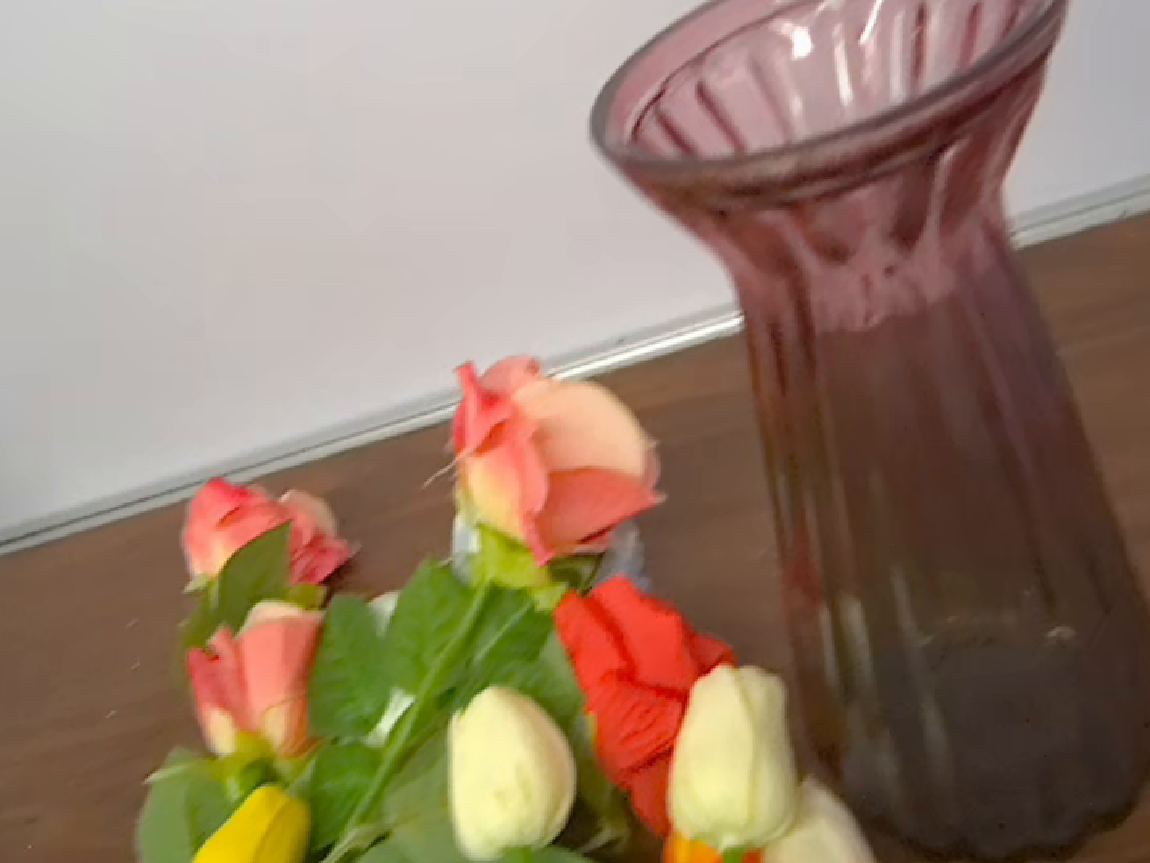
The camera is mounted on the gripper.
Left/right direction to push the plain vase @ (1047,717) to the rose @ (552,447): left.
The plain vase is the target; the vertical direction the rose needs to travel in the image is down.
